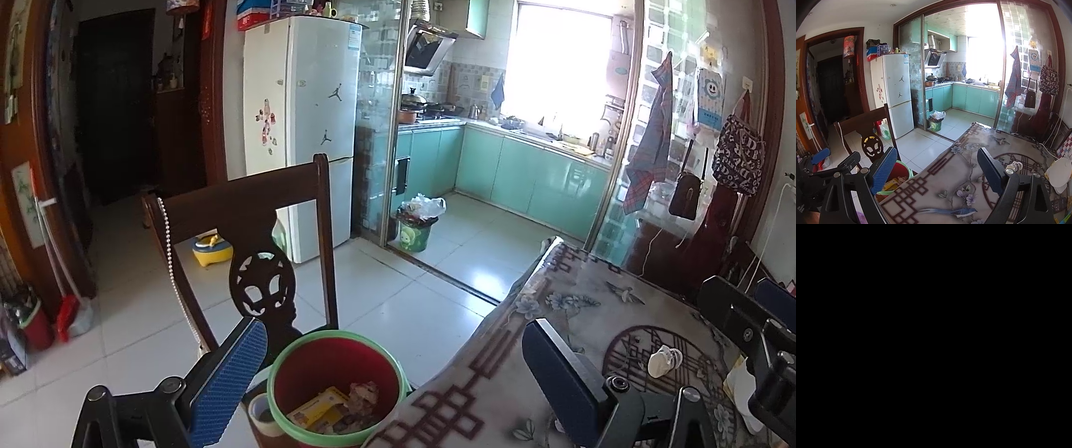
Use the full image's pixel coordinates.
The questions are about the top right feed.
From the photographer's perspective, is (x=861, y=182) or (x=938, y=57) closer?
(x=861, y=182)

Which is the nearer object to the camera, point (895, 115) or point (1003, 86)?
point (1003, 86)

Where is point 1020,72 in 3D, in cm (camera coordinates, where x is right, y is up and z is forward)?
(87.6, 42.1, 81.3)

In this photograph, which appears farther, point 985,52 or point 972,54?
point 972,54

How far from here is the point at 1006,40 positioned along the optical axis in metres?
0.81

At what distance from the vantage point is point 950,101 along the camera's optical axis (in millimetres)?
3107

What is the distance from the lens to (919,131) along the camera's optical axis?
209.1cm

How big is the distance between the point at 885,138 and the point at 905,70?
1265mm

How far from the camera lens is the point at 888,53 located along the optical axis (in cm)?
142.6

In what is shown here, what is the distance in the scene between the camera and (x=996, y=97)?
7.672ft

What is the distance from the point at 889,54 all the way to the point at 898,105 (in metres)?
0.84

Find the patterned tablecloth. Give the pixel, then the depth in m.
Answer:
(953, 175), 0.421 m

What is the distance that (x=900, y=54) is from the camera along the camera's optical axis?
1511 mm

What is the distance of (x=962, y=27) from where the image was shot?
2.08m

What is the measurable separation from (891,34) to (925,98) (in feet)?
5.27

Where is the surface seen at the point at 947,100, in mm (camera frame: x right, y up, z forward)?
(377, 313, 2987)

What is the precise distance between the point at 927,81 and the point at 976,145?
2095 millimetres

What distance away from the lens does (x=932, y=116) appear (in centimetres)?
208.1
